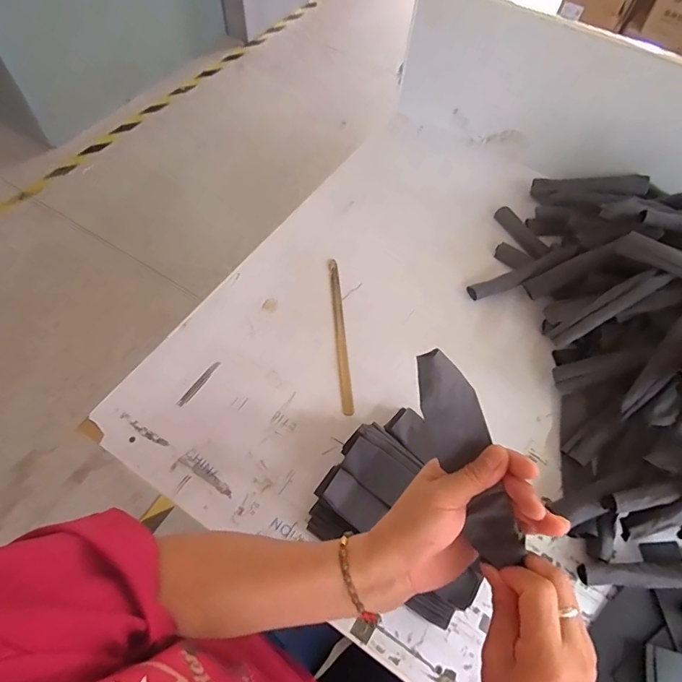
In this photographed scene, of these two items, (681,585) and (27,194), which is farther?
(27,194)

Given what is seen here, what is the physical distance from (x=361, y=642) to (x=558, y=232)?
70.9cm

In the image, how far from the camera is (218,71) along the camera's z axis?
245.5 cm

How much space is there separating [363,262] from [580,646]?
0.59 meters

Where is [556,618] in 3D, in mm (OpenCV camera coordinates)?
(134, 172, 270)

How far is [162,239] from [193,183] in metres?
0.31

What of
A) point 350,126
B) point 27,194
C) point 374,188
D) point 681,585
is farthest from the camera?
point 350,126

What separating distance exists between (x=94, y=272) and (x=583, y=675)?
2009 millimetres

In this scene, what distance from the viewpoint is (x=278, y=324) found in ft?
2.21

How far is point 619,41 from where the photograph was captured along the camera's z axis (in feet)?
2.39

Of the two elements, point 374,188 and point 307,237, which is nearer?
point 307,237

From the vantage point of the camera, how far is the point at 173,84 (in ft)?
7.63

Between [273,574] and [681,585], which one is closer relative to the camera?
[273,574]

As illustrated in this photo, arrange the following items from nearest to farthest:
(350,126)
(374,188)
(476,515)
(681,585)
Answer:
1. (476,515)
2. (681,585)
3. (374,188)
4. (350,126)

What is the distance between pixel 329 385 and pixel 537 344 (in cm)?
32.3

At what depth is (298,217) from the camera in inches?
30.66

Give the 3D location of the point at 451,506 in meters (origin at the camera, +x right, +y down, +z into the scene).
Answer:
(0.080, 0.120, 0.314)

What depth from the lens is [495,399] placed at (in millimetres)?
621

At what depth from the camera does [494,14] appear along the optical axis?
29.06 inches

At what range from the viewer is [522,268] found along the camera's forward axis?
0.71 meters

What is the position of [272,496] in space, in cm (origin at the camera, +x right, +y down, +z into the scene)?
(-8.6, 19.6, 54.7)

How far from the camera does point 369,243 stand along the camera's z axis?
2.548 ft

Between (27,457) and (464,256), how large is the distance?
1.38 m
